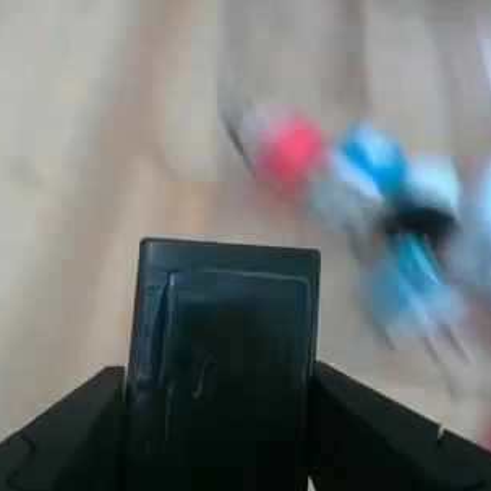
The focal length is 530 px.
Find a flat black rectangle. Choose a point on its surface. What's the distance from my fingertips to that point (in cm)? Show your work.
Where the fingertips would meet: at (217, 389), depth ≈ 11.0 cm
Flat black rectangle: at (214, 407), depth ≈ 9.4 cm
Forward = object depth − fingertip depth = 9.4 − 11.0 = -1.6 cm
Right of the fingertips ≈ -0.2 cm
Down from the fingertips ≈ 0.1 cm
Distance = √(forward² + right² + down²) = √((-1.6)² + (-0.2)² + 0.1²) = 1.6 cm
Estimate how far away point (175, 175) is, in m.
0.287
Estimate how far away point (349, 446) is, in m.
0.082
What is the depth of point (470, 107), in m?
0.357
